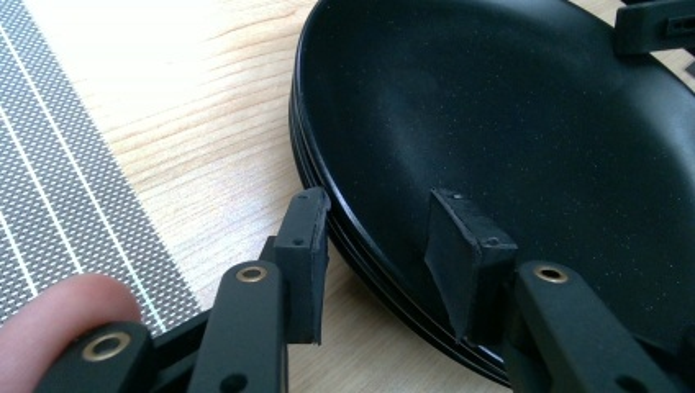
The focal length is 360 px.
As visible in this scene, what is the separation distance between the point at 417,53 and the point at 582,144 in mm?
100

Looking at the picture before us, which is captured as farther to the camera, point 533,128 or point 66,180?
point 533,128

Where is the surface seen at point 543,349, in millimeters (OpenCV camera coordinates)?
(31, 24, 55)

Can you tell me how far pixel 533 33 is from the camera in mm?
202

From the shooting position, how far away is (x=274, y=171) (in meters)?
0.156

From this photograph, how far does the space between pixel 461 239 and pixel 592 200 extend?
5.18 inches

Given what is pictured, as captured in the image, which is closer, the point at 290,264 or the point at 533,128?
the point at 290,264

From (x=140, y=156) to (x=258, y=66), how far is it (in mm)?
75

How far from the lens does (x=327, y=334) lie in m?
0.129

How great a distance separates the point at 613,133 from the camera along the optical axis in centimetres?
19.2

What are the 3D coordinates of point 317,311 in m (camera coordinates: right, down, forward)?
(-0.007, 0.025, 0.077)

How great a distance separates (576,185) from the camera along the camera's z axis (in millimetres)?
172

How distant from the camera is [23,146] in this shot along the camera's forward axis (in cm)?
13.2

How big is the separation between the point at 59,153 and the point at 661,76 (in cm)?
29.0

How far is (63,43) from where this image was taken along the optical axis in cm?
15.9

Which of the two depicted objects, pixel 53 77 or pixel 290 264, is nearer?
pixel 290 264

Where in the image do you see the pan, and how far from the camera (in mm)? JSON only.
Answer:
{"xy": [523, 123], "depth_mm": 184}

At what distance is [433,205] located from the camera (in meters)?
0.093
